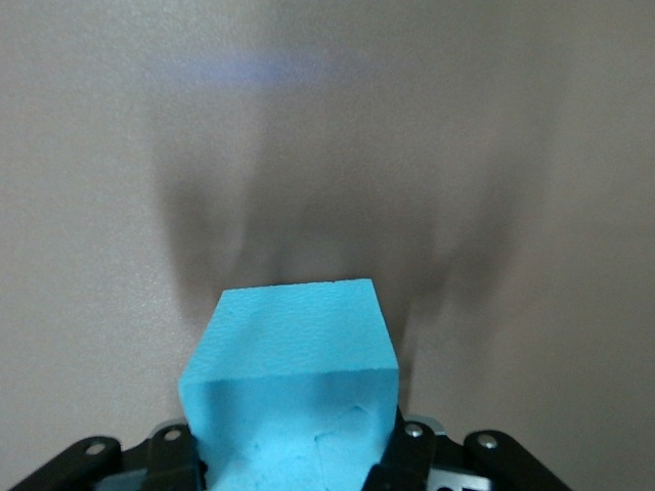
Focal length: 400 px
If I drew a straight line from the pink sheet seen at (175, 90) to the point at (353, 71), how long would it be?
can't see any pink sheet
Estimate the distance between the camera and the point at (293, 255).
approx. 15.3 centimetres
What's the z-distance of the point at (322, 447) from the camera?
approx. 11.0 centimetres
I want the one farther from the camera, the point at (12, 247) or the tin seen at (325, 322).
not in frame
Report the point-to-point distance between the point at (390, 413) and the light blue block seen at (292, 395).
approx. 2.7 centimetres
